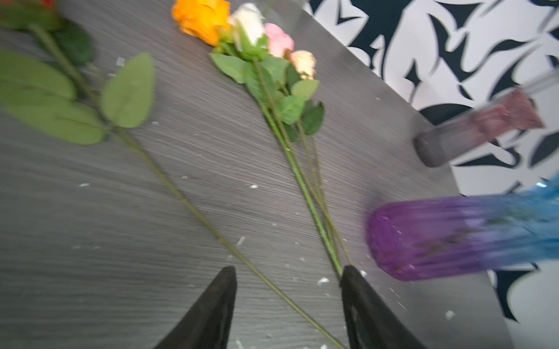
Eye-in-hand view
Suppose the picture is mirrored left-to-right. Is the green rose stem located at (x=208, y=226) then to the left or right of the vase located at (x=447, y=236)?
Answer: right
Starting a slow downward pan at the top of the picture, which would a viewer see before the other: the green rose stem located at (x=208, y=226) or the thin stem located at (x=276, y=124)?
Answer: the thin stem
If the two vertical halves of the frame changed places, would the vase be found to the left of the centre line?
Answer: yes
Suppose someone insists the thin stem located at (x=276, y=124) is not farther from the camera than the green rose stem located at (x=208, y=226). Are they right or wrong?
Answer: wrong
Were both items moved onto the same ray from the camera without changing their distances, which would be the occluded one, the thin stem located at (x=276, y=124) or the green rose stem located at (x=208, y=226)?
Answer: the thin stem
